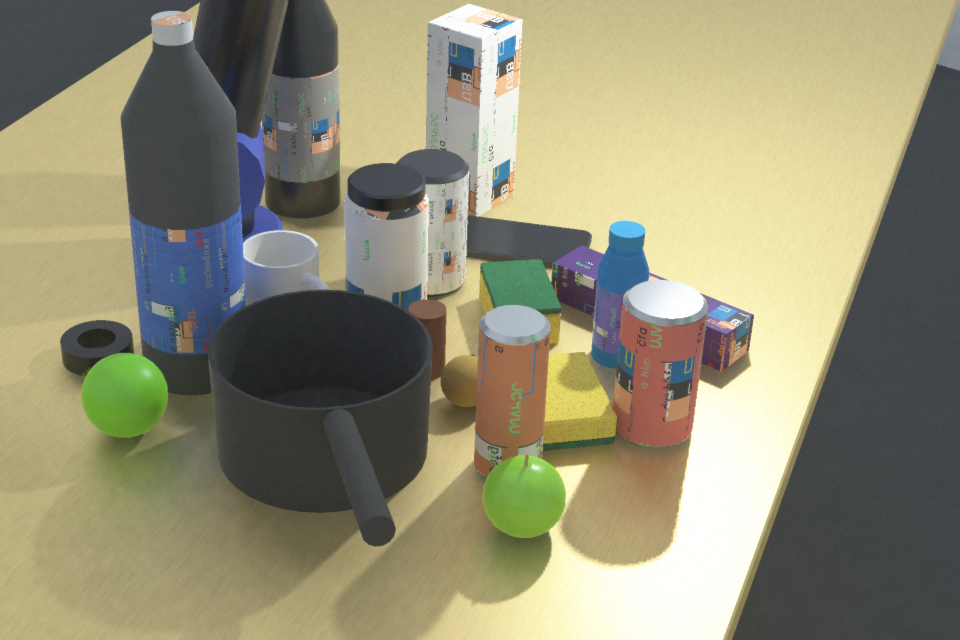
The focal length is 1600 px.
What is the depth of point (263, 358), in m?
1.30
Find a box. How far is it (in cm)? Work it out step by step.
Pixel: (476, 98)
Edge pixels: (426, 107), (517, 112)
Size in the image = sqrt((517 - 426)^2 + (112 - 107)^2) = 91 px
Actual size ≈ 9.1 cm
Distance from the camera = focal length * actual size / size in the image = 1600 * 9.1 / 91 = 160.0 cm
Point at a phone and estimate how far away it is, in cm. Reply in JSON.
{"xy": [521, 240], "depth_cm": 155.2}
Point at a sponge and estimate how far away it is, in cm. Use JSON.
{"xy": [576, 405], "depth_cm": 128.0}
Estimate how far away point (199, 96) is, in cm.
120.7
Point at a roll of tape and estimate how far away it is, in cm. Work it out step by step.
Pixel: (91, 338)
Edge pixels: (62, 357), (128, 329)
Size in the image = sqrt((128 - 62)^2 + (357 - 329)^2) = 72 px
Actual size ≈ 6.2 cm
Distance from the camera = focal length * actual size / size in the image = 1600 * 6.2 / 72 = 137.8 cm
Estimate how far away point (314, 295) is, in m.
1.29
